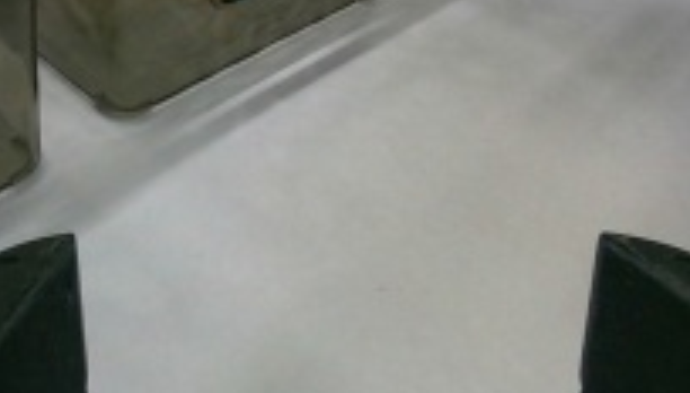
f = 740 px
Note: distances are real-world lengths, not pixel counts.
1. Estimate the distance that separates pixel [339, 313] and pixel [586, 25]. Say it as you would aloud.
Twenty-two centimetres.
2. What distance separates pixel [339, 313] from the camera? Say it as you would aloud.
Twenty centimetres.
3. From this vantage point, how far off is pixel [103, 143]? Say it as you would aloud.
Twenty-two centimetres.
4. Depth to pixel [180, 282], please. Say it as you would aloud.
Nineteen centimetres.
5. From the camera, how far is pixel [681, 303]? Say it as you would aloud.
Eight centimetres.
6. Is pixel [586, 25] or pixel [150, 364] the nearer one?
Pixel [150, 364].
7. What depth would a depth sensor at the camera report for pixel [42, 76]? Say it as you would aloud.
Twenty-four centimetres.
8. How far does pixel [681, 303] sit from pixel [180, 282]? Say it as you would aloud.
Fourteen centimetres.
